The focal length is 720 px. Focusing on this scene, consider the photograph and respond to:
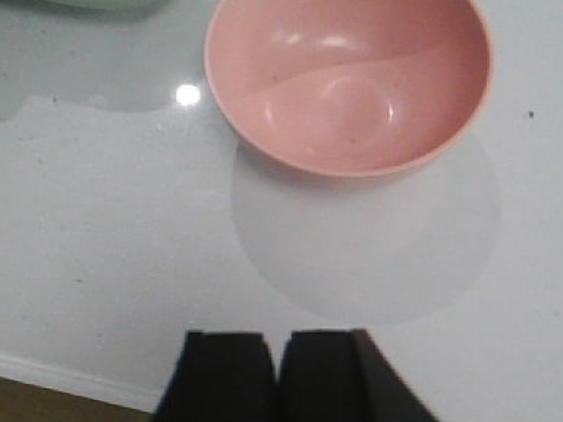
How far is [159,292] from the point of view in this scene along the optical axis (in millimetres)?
350

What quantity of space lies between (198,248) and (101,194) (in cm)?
5.9

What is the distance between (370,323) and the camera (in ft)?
1.135

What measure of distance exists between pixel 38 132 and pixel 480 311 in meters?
0.245

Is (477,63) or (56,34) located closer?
(477,63)

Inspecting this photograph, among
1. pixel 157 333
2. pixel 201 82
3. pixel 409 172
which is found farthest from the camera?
pixel 201 82

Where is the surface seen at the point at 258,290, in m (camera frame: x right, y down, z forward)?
(-0.011, 0.039, 0.352)

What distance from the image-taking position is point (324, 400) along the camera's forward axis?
93 millimetres

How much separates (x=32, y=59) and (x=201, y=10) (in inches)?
3.94

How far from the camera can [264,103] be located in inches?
14.67

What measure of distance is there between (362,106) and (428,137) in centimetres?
4.0

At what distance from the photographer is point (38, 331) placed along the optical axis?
342 mm

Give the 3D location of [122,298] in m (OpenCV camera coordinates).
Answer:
(-0.077, 0.042, 0.349)

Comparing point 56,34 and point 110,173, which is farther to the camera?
point 56,34

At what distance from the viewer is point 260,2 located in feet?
1.174

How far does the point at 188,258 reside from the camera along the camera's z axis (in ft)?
1.174

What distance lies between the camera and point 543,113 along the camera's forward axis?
39.4cm

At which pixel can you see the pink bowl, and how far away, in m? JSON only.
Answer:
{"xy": [349, 56], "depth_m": 0.389}
